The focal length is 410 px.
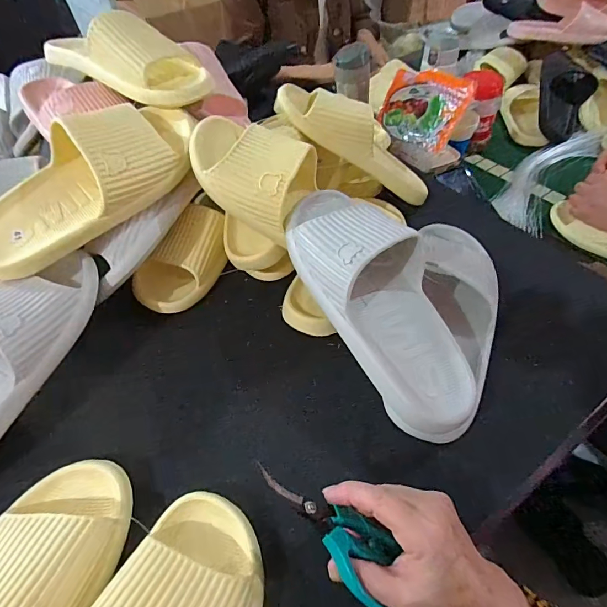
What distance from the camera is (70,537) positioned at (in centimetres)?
29.9

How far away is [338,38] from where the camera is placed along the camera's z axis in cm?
118.8

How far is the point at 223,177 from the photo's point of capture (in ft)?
1.396

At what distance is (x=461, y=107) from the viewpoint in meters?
0.716

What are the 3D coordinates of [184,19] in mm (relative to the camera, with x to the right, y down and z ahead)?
(-683, -1633, 2366)

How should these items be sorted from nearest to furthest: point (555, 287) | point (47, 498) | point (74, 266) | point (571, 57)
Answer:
point (47, 498), point (74, 266), point (555, 287), point (571, 57)

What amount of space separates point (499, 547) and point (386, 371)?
3.330 ft

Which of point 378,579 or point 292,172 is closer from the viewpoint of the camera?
point 378,579

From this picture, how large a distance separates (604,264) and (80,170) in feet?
2.528

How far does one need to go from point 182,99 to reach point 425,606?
0.525 metres

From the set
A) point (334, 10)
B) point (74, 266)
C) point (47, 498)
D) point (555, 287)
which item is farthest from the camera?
point (334, 10)

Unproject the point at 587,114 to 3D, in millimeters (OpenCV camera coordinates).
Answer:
(669, -444, 969)

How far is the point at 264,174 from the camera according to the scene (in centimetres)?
42.8

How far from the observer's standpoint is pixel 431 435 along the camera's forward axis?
0.360 metres

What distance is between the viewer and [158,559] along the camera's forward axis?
0.957 feet

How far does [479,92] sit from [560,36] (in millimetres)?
394

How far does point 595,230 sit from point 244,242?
0.589 metres

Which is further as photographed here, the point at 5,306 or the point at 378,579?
the point at 5,306

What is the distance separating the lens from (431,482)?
0.994 meters

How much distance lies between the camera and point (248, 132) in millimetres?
448

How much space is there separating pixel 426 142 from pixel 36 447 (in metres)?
0.742

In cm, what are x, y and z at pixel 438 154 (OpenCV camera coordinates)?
(24.6, -27.0, 74.8)

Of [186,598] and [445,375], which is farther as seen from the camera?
[445,375]
